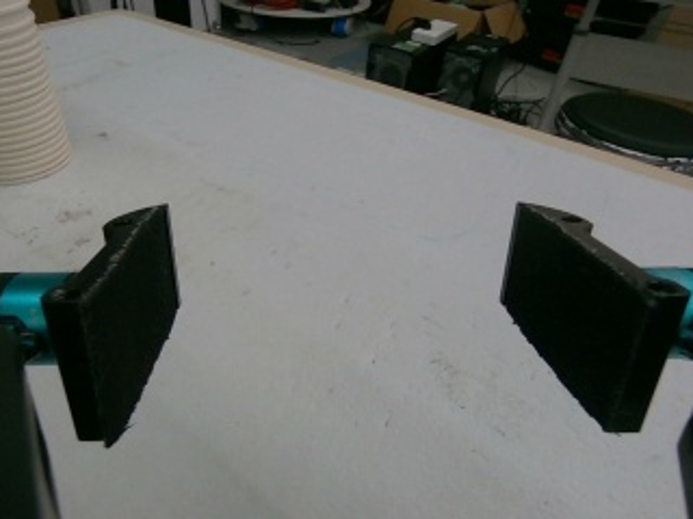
How far back from the lens is the spot at <338, 245>?
Answer: 29.9 cm
Judge whether the spot at <208, 398> lies more than 50 cm away from the camera.
Answer: No
please estimate depth for the spot at <44, 236>
Answer: 27.3 cm
Quick check: how far is the spot at <486, 351> from the spot at <146, 271>?
Answer: 19.6 cm
What distance is the spot at <146, 271> from the camera at?
Answer: 9.3 cm
So is the spot at <475, 178> further from the camera than 24 cm, would you say?
Answer: Yes
Estimate the camera's range to the spot at <486, 351>.
Answer: 24.8 cm
